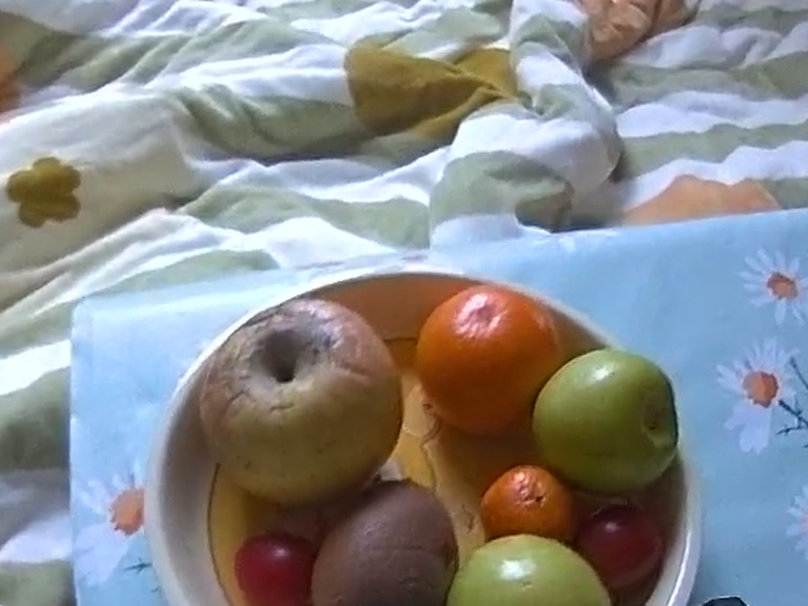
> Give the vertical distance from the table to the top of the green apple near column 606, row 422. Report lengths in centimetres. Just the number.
6.5
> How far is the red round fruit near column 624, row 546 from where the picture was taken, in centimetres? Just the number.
26.3
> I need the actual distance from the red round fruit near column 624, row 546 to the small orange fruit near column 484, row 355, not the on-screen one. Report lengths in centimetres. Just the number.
8.6
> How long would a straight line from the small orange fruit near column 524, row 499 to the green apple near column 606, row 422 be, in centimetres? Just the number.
3.8
